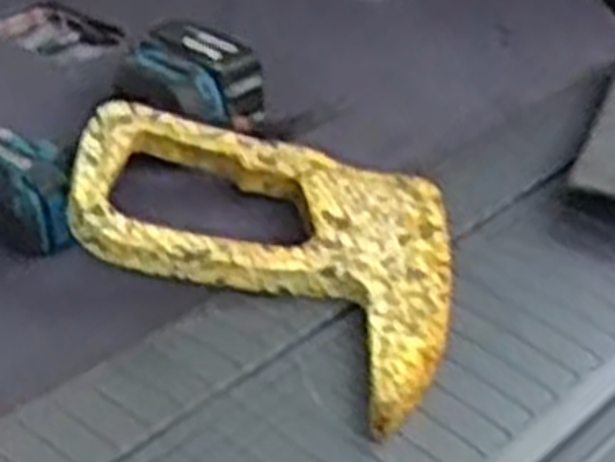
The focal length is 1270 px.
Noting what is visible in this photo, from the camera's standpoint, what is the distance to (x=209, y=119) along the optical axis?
942mm

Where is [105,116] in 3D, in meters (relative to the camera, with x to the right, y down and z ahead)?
(-0.142, -0.080, 0.889)

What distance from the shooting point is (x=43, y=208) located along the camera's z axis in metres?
0.84

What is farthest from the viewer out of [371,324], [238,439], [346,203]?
[346,203]

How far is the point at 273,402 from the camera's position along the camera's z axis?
719 millimetres

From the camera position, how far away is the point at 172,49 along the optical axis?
0.97 metres

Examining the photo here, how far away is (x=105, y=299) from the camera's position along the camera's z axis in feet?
2.65

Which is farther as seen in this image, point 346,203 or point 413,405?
point 346,203

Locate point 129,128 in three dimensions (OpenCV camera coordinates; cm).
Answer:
(-12.4, -7.2, 88.6)

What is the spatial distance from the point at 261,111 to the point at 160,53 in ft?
0.32

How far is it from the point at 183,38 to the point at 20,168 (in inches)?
7.74

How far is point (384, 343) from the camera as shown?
77.0 cm

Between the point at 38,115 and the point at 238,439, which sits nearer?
the point at 238,439

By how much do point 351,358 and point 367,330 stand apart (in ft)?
0.10

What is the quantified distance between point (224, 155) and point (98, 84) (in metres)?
0.13

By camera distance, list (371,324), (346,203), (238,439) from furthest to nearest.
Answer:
1. (346,203)
2. (371,324)
3. (238,439)

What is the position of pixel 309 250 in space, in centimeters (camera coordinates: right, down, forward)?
(0.1, 1.3, 84.4)

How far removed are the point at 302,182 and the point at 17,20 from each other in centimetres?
44.5

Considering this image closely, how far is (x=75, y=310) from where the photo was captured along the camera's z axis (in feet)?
2.63

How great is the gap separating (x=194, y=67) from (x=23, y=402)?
317 mm

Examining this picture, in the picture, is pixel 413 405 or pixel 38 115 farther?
pixel 38 115

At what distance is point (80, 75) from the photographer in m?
0.99

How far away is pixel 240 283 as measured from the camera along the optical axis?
31.60 inches
